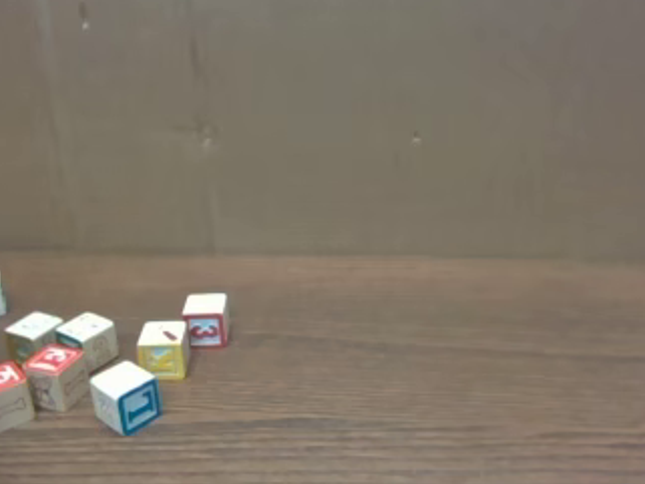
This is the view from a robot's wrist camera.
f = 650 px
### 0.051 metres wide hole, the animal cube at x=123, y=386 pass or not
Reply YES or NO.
YES.

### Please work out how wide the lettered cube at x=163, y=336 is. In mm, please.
35 millimetres.

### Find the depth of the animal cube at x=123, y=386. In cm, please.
39.6 centimetres.

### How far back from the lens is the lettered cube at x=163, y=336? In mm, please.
449 millimetres.

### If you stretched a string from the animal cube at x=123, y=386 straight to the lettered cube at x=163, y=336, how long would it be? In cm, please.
6.1 centimetres.

